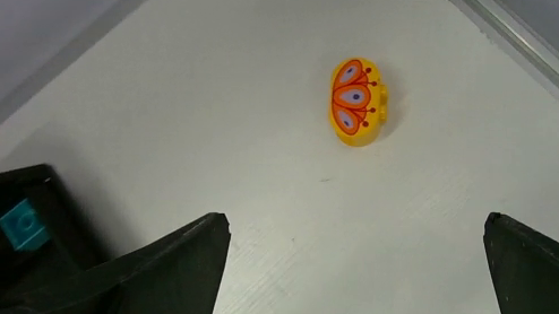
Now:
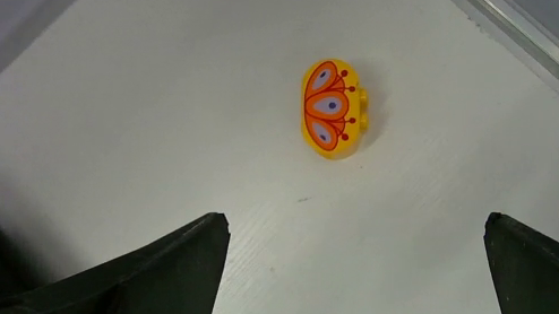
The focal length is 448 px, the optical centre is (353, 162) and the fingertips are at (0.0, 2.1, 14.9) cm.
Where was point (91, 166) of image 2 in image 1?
[147, 149]
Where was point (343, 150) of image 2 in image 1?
[363, 137]
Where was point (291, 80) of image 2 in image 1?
[322, 76]
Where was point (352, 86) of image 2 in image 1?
[374, 81]
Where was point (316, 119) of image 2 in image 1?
[342, 108]
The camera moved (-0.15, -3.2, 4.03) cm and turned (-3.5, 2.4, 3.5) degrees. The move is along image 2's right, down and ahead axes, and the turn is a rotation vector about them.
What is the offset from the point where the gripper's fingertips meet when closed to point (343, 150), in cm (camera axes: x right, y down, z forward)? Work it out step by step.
In image 1: (363, 137)
Lens distortion: small
Corrected for the turn = (363, 137) rotated by (3.5, -2.4, -3.5) degrees = (342, 109)
Shift in y = 109 − 150 = -41 px
Pixels from centre = 109 − 162 = -53 px
Depth = (focal length × move down − pixels from centre × move ahead) ÷ shift = (448 × (-3.2) − (-53) × 4.03) ÷ (-41) = (-1433.6 − (-213.59)) ÷ (-41) = -1220.01 ÷ (-41) = 29.8 cm
Right of the camera = (x − centre x) × depth ÷ focal length = (343 − 353) × 29.8 ÷ 448 = -0.7 cm
Down from the camera = (y − centre y) × depth ÷ focal length = (150 − 162) × 29.8 ÷ 448 = -0.8 cm
From the fingertips = (right, down, depth) − fingertips = (-0.7, -0.8, 29.8) − (0.0, 2.1, 14.9) = (-0.7, -2.9, 14.9) cm
Would the fingertips close on that exact spot? no
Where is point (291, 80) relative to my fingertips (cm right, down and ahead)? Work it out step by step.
In image 1: (322, 76)
Lens distortion: small
Corrected for the turn = (322, 76) rotated by (3.5, -2.4, -3.5) degrees = (296, 50)
Shift in y = 50 − 80 = -30 px
Pixels from centre = 50 − 162 = -112 px
Depth = (focal length × move down − pixels from centre × move ahead) ÷ shift = (448 × (-3.2) − (-112) × 4.03) ÷ (-30) = (-1433.6 − (-451.36)) ÷ (-30) = -982.24 ÷ (-30) = 32.7 cm
Right of the camera = (x − centre x) × depth ÷ focal length = (291 − 353) × 32.7 ÷ 448 = -4.5 cm
Down from the camera = (y − centre y) × depth ÷ focal length = (80 − 162) × 32.7 ÷ 448 = -6.0 cm
From the fingertips = (right, down, depth) − fingertips = (-4.5, -6.0, 32.7) − (0.0, 2.1, 14.9) = (-4.5, -8.1, 17.8) cm
Would the fingertips close on that exact spot? no
